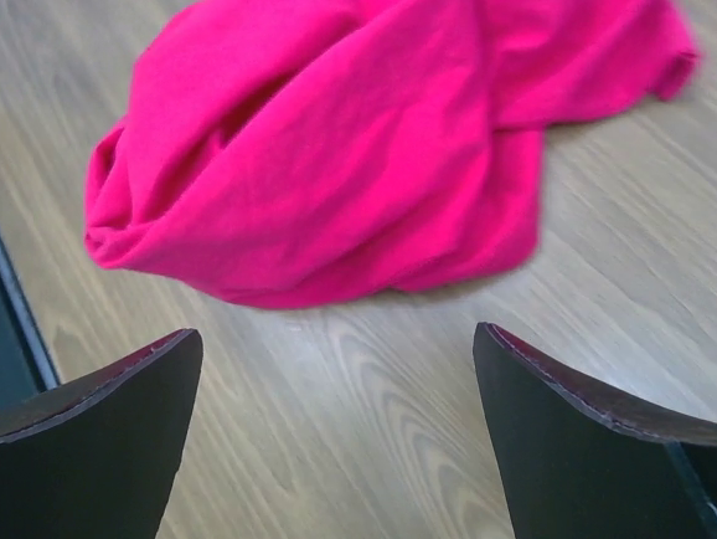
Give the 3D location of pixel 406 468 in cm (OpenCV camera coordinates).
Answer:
(2.5, 10.4, 25.4)

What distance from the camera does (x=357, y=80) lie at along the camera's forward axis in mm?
217

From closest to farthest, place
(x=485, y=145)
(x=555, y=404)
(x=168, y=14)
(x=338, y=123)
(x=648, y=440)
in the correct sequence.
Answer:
(x=648, y=440), (x=555, y=404), (x=338, y=123), (x=485, y=145), (x=168, y=14)

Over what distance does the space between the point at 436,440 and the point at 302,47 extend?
0.659ft

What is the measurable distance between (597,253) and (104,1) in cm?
42.7

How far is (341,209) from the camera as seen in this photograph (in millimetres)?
235

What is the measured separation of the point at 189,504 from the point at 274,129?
0.225m

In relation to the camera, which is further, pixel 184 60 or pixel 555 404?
pixel 184 60

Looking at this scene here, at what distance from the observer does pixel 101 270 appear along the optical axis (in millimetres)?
348

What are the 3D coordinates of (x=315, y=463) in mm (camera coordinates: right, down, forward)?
(-24, 108, 270)

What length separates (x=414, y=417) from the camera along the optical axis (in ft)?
0.845

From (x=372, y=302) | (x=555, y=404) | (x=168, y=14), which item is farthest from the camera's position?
(x=168, y=14)

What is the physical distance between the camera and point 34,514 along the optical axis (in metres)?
0.071

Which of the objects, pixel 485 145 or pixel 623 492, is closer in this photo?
pixel 623 492

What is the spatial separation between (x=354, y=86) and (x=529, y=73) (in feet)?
0.316

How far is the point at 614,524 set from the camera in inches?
2.77

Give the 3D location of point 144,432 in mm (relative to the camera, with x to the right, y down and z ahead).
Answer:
(-48, 36, 108)

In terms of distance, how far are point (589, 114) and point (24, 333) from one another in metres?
0.405

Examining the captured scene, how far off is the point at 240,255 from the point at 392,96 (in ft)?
0.336

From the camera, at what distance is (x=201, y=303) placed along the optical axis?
1.031 ft

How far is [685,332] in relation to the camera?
0.226 metres

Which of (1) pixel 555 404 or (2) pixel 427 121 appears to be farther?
(2) pixel 427 121

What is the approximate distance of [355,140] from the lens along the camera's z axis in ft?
0.739
